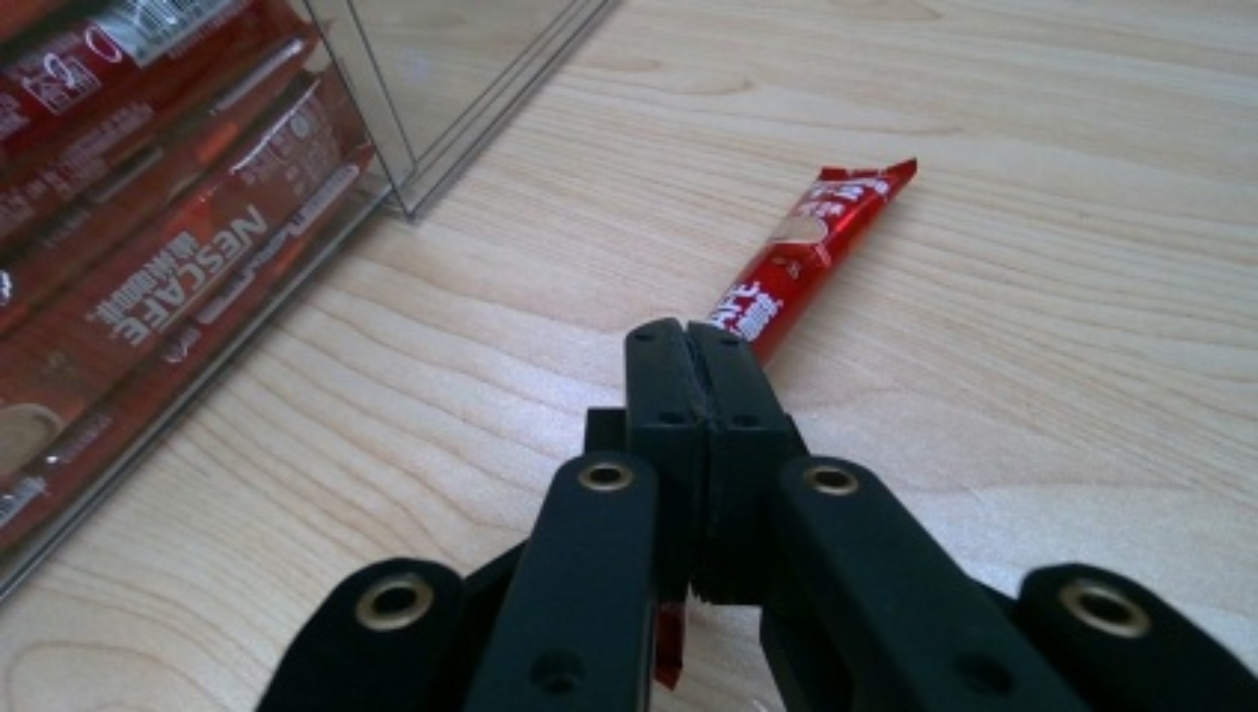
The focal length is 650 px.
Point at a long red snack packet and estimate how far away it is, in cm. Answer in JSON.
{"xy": [72, 351], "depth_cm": 12.4}
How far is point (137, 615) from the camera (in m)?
0.126
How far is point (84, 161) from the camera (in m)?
0.114
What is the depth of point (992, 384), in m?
0.141
